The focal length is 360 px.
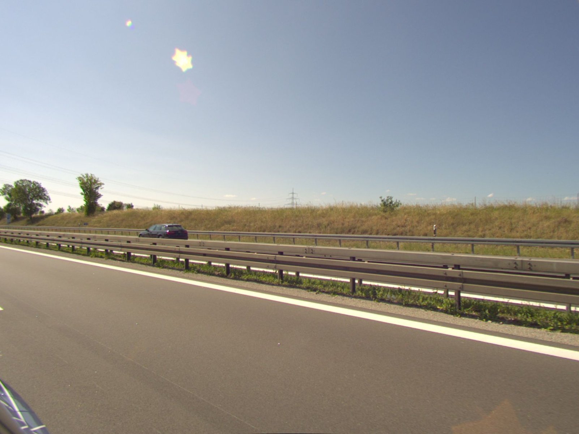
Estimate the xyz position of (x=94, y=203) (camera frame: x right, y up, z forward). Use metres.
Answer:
(-35.64, 2.47, 66.53)

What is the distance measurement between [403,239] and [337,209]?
13.5m

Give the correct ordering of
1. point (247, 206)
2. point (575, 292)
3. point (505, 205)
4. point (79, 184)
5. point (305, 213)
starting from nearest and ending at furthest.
point (575, 292), point (505, 205), point (305, 213), point (247, 206), point (79, 184)

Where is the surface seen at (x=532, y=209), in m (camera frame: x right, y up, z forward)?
(14.74, 0.46, 21.60)

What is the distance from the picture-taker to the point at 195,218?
1687 inches

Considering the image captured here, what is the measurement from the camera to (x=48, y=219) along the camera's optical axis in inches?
3166

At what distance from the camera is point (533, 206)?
71.2 feet

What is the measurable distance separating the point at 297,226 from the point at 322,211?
315 cm

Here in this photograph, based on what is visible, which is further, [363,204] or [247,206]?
[247,206]

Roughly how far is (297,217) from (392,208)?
28.0ft

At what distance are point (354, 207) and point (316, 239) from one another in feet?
23.6

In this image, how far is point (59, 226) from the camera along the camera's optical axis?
68.4 meters

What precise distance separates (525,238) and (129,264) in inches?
665

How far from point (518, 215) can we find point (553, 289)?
19228 mm

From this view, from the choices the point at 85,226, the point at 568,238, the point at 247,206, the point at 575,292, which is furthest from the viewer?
the point at 85,226

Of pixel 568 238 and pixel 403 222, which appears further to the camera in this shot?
pixel 403 222

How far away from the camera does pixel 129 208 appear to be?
63094 millimetres

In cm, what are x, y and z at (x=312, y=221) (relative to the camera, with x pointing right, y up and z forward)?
(196, -36, 3059)

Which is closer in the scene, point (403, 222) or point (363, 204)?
point (403, 222)

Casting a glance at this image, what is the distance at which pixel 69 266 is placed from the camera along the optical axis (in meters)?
12.5

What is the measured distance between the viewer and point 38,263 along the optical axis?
13.6m

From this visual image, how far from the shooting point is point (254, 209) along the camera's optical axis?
1711 inches

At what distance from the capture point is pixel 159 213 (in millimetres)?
51938
